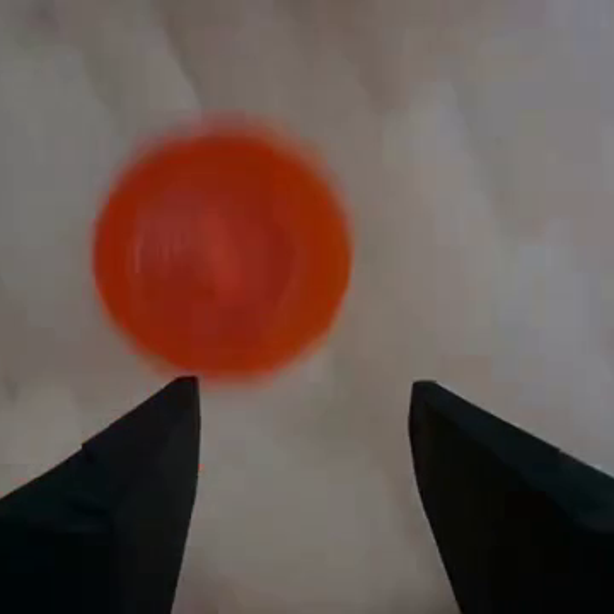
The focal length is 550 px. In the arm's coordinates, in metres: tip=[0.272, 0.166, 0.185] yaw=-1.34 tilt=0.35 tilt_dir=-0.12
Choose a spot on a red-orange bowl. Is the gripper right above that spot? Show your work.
Red-orange bowl: pixel (222, 253)
Where the gripper would land: (226, 331)
Gap right in the picture ~ -0.003 m
Gap up in the picture ~ 0.042 m
Picture right, in the arm's axes = (cos(yaw), sin(yaw)) = (cos(-1.34), sin(-1.34)) = (0.229, -0.973)
Picture up, in the arm's axes = (-sin(yaw), cos(yaw)) = (0.973, 0.229)
Move = gap right * picture right + gap up * picture up = -0.003 * (0.229, -0.973) + 0.042 * (0.973, 0.229) = (0.040, 0.013) m
New position = tip + move = (0.272, 0.166) + (0.040, 0.013) = (0.312, 0.179) m
Distance to move = sqrt(0.040**2 + 0.013**2) = 0.042 m
Lined up (within 0.02 m)? 0.042 >= 0.02, so no
